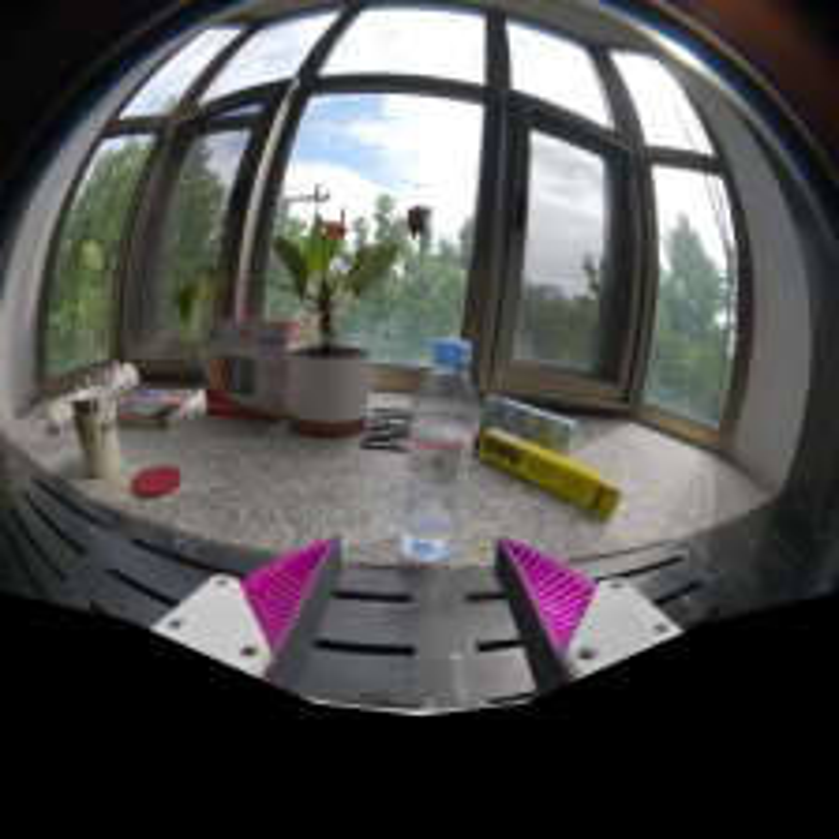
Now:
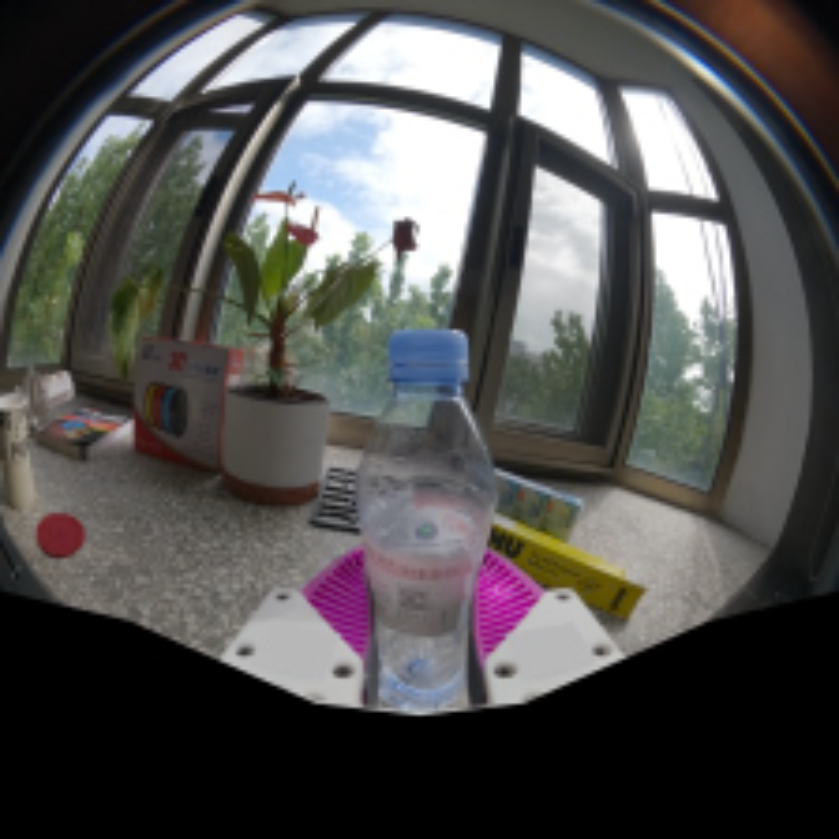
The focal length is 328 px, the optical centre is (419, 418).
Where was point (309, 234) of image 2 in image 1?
[339, 228]
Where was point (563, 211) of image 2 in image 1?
[565, 171]
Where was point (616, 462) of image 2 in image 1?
[630, 399]
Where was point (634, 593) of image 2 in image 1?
[612, 495]
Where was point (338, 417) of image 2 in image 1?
[379, 368]
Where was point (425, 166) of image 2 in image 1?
[430, 144]
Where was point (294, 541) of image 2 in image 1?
[350, 457]
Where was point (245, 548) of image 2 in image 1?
[314, 465]
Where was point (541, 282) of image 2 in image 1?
[547, 239]
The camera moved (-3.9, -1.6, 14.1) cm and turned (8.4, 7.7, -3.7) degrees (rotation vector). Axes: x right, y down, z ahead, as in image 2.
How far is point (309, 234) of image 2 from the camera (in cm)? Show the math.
Match in image 1: (339, 228)
Lens distortion: too large to triangulate
Depth ~ 40.2 cm
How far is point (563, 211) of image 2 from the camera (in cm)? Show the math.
Match in image 1: (565, 171)
Lens distortion: too large to triangulate
Depth ~ 81.0 cm
